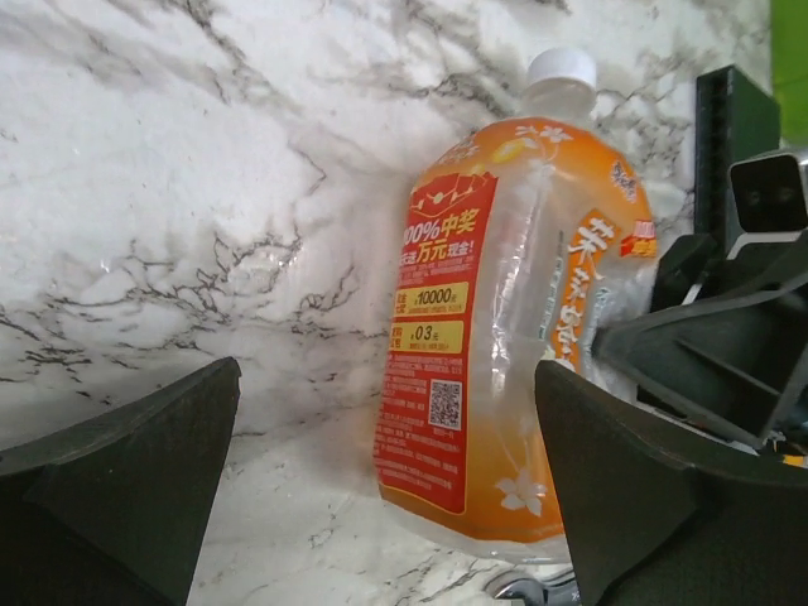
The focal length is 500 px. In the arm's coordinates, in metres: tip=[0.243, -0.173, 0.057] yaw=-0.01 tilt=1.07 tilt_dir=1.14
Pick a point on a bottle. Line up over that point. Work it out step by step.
Bottle: pixel (528, 251)
Going straight down, the gripper lands at: (318, 365)
Error right in the image ≈ 0.038 m
Error up in the image ≈ 0.037 m
Image right, in the arm's axes = (cos(yaw), sin(yaw)) = (cos(-0.01), sin(-0.01)) = (1.000, -0.010)
Image up, in the arm's axes = (-sin(yaw), cos(yaw)) = (0.010, 1.000)
Move = error right × image right + error up × image up = 0.038 × (1.000, -0.010) + 0.037 × (0.010, 1.000) = (0.038, 0.037) m
Goal = tip + move = (0.243, -0.173) + (0.038, 0.037) = (0.281, -0.136) m
Distance to move = √(0.038² + 0.037²) = 0.053 m
Already lined up (within 0.02 m)? 0.053 ≥ 0.02, so no
